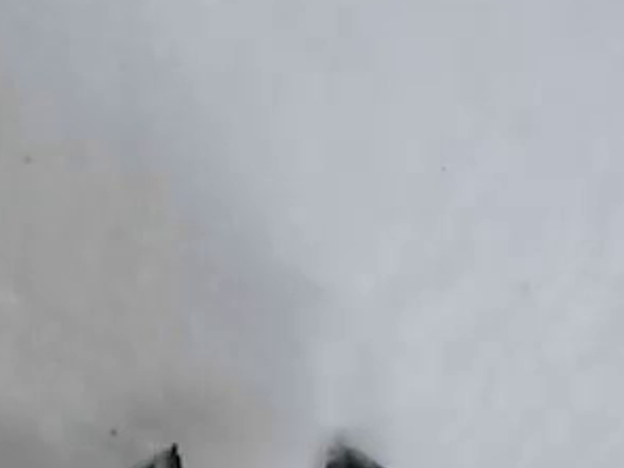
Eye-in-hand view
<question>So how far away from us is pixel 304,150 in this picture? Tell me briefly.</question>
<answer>5.7 inches from the camera.</answer>
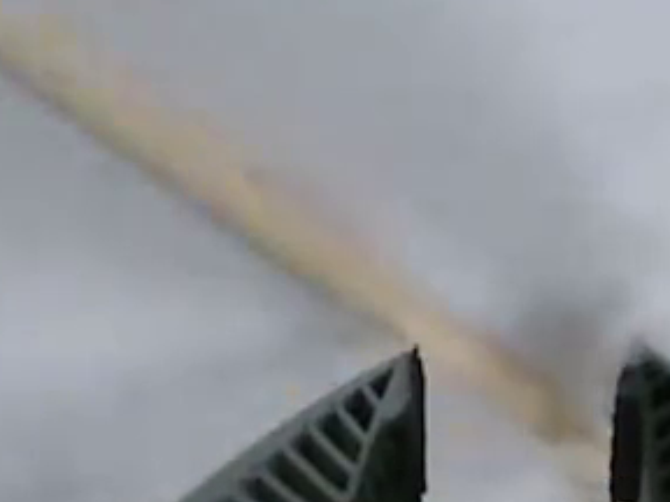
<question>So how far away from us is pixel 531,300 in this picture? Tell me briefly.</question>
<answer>6.2 inches from the camera.</answer>
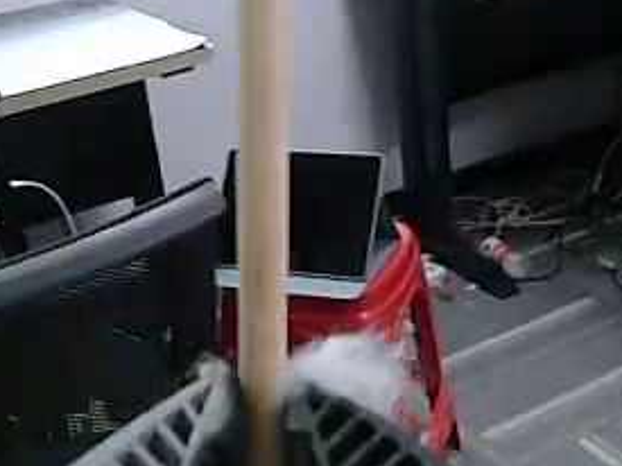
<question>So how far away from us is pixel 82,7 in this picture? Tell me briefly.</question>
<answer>78.8 inches from the camera.</answer>
